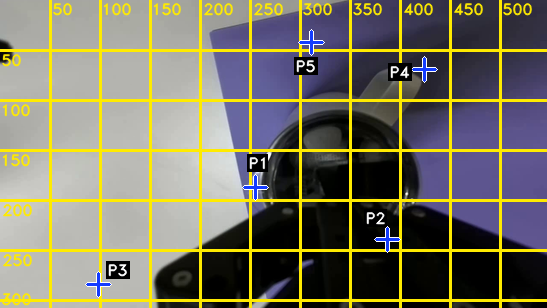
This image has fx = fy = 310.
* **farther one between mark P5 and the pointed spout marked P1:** Mark P5.
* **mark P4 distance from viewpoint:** 0.24 m.
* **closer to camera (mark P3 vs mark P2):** Mark P2.
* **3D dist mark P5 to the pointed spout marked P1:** 0.13 m.
